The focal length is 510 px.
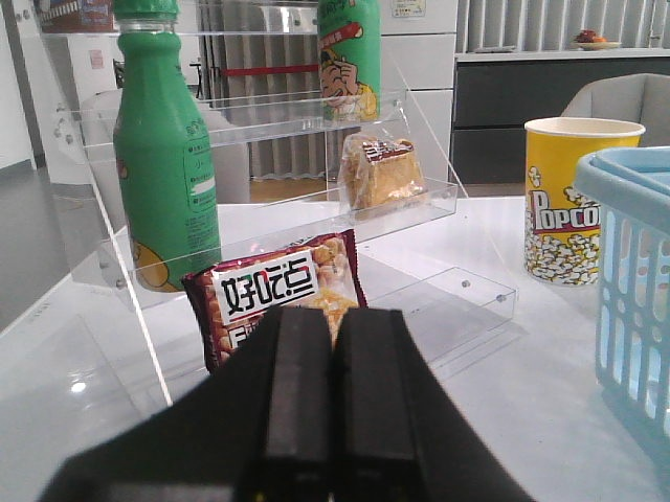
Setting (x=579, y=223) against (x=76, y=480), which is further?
(x=579, y=223)

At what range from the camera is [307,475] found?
0.07 m

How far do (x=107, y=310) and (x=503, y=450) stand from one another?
0.43 m

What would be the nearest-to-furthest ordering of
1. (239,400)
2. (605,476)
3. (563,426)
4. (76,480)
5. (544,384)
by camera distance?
(76,480) < (239,400) < (605,476) < (563,426) < (544,384)

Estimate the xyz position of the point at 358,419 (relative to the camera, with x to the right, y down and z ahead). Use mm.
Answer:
(3, 28, 76)

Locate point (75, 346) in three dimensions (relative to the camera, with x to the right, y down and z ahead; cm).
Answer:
(-25.3, 11.6, 50.4)

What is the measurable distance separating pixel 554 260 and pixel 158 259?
1.430 ft

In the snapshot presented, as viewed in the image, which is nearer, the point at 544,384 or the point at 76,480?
the point at 76,480

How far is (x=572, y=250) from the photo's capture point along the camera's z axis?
574mm

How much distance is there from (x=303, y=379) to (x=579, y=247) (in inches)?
21.87

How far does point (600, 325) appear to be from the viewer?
15.73 inches

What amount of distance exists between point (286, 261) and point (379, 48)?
27.6 cm

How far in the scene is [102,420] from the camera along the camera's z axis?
15.75 inches

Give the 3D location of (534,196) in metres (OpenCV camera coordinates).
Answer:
(0.225, -0.036, 0.583)

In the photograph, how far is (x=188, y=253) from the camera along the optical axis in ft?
1.22

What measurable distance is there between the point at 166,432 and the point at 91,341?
50.0 cm

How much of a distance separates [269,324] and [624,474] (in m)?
0.34

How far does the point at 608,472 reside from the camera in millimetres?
338

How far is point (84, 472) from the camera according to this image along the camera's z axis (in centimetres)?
6.0

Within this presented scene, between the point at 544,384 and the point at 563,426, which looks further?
the point at 544,384

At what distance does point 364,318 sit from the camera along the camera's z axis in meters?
0.11

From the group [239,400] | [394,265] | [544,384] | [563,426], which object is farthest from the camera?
[394,265]

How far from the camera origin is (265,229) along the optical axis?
807mm
